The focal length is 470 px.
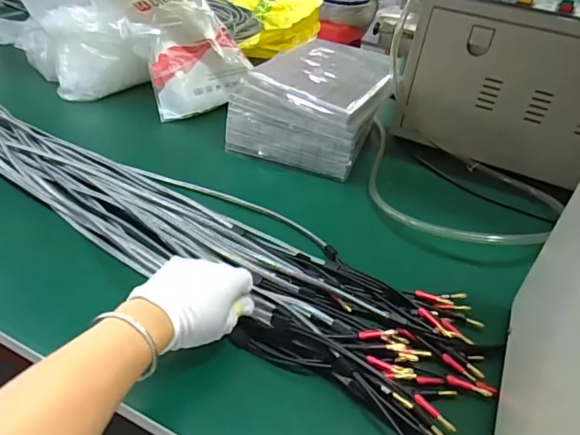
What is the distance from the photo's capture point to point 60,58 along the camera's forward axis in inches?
36.29

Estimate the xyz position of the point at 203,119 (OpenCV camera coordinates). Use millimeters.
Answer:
(-168, -191, 905)

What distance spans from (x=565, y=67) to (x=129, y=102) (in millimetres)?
771

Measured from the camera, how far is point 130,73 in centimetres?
91.8

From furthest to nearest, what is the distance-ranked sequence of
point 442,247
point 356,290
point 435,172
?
point 435,172
point 442,247
point 356,290

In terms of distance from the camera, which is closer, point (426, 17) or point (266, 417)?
point (266, 417)

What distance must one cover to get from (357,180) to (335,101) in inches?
5.29

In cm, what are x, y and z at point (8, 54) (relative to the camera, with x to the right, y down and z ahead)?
(-74.4, -43.2, 121.5)

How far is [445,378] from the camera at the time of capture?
1.537 ft

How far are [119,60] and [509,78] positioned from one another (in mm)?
712

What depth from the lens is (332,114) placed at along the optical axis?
0.73m

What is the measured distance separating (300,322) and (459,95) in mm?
555

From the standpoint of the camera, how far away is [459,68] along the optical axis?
80.8 cm

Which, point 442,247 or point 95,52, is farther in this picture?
point 95,52

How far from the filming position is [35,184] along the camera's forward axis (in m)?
0.66

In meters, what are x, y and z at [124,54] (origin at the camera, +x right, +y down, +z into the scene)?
(-0.323, -0.318, 0.900)

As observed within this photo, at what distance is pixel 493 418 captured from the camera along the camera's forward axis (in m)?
0.44

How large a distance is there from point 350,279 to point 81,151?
0.47 metres

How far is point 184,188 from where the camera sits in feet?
2.24

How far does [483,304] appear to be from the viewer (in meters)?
0.57

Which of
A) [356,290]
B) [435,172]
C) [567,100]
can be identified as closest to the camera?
[356,290]

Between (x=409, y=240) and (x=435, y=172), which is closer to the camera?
(x=409, y=240)

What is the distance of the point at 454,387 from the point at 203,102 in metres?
0.67
